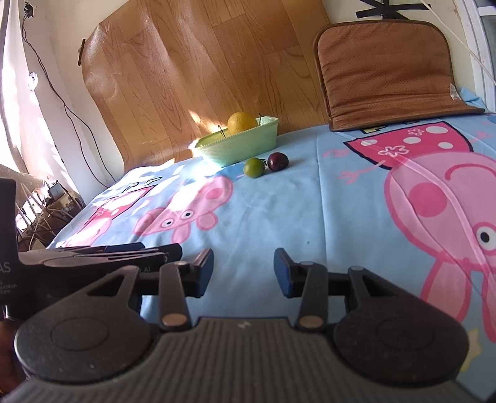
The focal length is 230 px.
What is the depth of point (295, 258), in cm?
17.6
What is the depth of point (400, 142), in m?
0.268
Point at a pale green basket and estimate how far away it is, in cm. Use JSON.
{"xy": [239, 147], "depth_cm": 42.1}
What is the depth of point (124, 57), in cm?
54.2
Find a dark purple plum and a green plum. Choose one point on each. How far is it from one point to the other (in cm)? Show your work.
Dark purple plum: pixel (277, 161), depth ≈ 32.0 cm
Green plum: pixel (253, 167), depth ≈ 32.7 cm
Difference across the image ≈ 3.5 cm
Depth difference = 32.7 - 32.0 = 0.7 cm
Total distance = √(difference across the image² + depth difference²) = √(3.5² + 0.7²) = 3.6 cm
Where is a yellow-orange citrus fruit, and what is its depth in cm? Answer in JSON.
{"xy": [242, 122], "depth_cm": 44.0}
